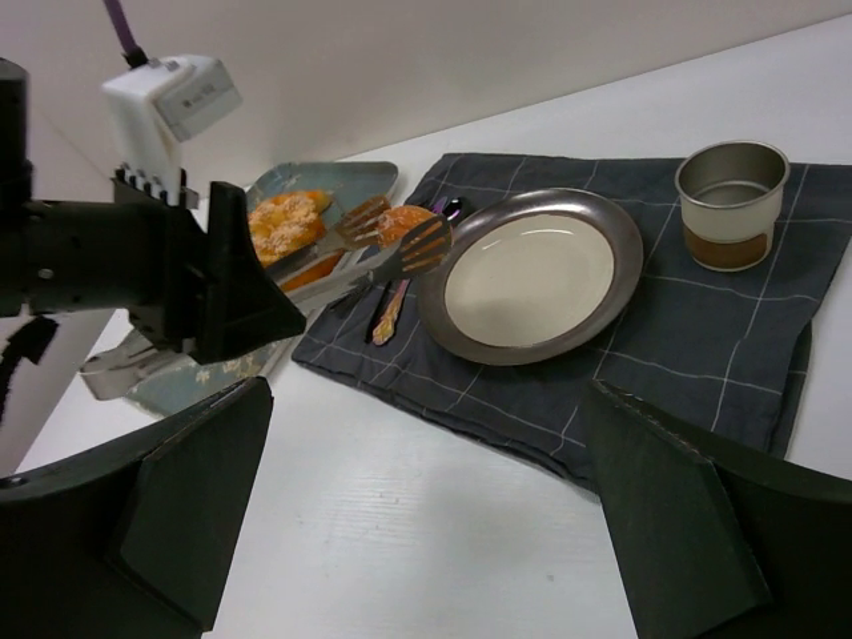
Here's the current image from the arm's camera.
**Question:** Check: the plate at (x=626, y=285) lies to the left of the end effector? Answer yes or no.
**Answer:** No

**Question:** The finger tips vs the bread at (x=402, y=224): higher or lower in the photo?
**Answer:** Lower

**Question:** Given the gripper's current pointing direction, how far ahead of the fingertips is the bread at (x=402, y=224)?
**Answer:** 23.3 centimeters

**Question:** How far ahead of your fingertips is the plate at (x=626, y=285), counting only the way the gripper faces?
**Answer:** 23.1 centimeters

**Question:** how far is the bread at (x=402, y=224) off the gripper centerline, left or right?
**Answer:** Left 1.6 centimeters

